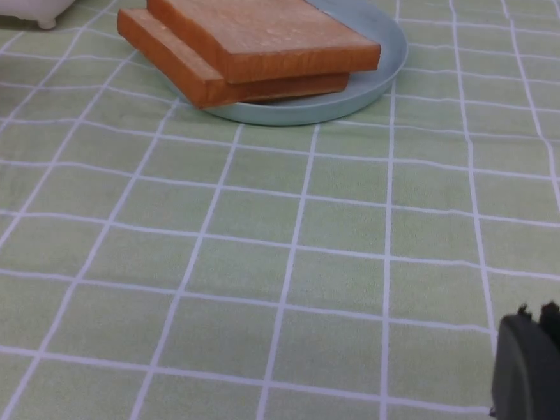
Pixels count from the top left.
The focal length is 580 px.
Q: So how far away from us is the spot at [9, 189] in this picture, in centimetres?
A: 32.8
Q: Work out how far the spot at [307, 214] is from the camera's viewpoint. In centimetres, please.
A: 31.4
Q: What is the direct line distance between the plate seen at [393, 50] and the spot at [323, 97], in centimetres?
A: 8.1
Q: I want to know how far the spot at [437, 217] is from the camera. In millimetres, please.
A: 312
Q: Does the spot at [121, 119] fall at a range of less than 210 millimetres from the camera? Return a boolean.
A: False
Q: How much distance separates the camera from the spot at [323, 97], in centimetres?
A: 39.2
